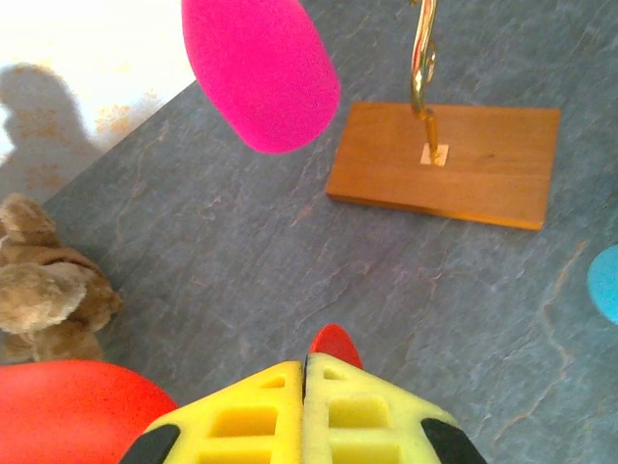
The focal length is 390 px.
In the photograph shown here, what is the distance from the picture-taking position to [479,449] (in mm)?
313

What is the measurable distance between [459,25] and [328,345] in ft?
1.593

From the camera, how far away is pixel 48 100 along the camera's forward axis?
0.515 m

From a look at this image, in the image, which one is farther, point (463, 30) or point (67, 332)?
point (463, 30)

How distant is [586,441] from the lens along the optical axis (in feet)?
0.960

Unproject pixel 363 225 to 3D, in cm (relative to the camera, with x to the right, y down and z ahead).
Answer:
(5.9, -0.7, 41.7)

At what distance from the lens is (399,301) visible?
376 millimetres

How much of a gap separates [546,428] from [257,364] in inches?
10.33

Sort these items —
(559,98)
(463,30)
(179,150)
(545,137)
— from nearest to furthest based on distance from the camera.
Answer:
1. (545,137)
2. (559,98)
3. (463,30)
4. (179,150)

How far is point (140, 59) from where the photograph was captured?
1.763ft

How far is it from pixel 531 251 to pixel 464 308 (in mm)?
80

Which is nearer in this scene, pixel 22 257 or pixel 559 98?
pixel 559 98

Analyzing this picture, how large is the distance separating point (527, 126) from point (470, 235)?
0.390ft

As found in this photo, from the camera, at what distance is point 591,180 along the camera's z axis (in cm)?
35.6

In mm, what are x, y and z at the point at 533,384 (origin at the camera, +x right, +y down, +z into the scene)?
(186, 126, 316)

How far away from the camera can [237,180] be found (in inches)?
19.63

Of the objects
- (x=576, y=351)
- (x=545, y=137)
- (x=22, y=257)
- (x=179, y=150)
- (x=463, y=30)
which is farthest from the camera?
(x=179, y=150)

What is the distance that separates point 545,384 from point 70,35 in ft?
2.087

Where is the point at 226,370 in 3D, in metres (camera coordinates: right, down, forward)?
(-0.089, 0.149, 0.411)

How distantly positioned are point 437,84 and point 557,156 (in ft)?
0.505

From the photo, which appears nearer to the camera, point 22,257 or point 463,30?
point 22,257

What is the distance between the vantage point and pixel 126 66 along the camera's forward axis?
0.535 m

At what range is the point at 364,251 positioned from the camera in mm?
407
